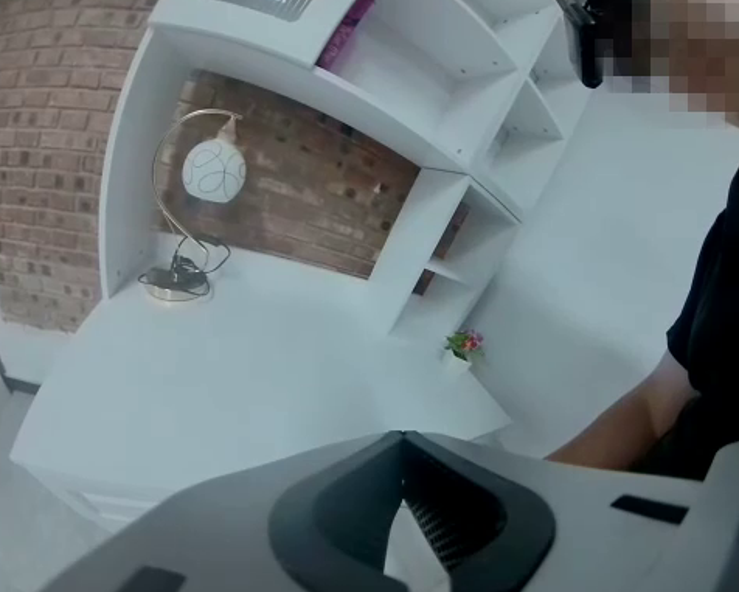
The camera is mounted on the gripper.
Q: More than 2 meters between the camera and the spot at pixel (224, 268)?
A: No.
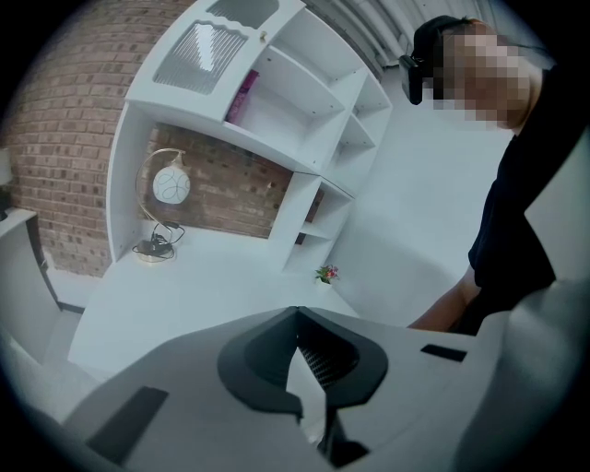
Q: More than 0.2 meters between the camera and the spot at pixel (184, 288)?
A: Yes.
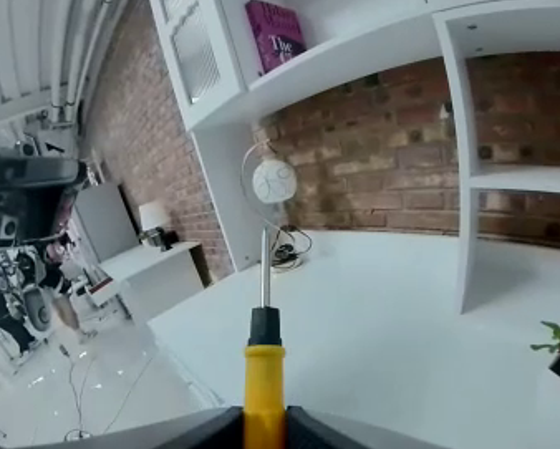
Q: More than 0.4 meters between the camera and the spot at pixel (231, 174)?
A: Yes.
